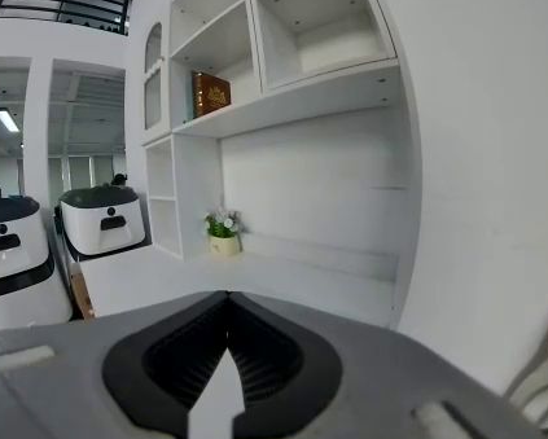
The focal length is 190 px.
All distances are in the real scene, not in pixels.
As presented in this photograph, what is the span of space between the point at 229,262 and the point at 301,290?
0.993 feet

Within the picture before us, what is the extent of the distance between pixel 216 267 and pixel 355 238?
1.554ft

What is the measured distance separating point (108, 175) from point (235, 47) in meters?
6.862

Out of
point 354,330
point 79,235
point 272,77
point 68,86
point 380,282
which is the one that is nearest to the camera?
point 354,330

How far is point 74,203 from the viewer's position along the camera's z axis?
30.94 inches

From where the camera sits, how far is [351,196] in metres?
0.591

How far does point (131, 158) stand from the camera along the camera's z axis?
1.422 meters

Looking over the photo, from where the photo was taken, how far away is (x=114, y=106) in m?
2.260

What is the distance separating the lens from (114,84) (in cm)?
168.2

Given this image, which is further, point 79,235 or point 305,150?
point 79,235

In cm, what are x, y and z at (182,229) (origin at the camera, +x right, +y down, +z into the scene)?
(-34.8, 4.5, 69.6)

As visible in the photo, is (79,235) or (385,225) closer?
(385,225)

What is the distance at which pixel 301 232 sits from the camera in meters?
0.703

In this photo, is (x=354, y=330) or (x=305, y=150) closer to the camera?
(x=354, y=330)

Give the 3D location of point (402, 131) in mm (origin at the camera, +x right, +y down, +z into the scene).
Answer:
(337, -213, 447)

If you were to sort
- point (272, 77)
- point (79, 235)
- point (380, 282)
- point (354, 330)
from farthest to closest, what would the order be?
point (79, 235) > point (380, 282) > point (272, 77) > point (354, 330)

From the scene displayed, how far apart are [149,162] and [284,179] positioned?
2.073 feet

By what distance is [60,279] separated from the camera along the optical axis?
0.789 metres

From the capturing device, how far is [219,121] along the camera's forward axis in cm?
54.3

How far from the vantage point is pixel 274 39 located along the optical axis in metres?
0.403

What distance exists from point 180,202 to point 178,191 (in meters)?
0.046

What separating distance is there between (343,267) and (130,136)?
1.919 metres

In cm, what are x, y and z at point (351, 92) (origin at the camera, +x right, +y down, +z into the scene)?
(18.7, -27.8, 38.9)
